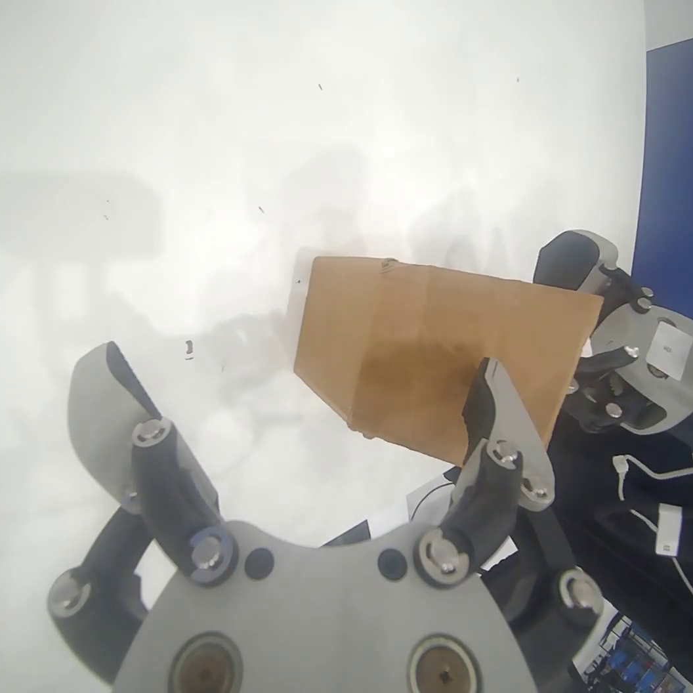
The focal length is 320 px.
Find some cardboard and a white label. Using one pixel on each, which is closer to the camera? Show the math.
Cardboard: at (396, 340), depth ≈ 12.7 cm
White label: at (670, 350), depth ≈ 16.1 cm
Depths: 12.7 < 16.1
Closer to the camera: cardboard
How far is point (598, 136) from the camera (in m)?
0.29
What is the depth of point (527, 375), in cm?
12.5
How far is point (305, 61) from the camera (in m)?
0.17
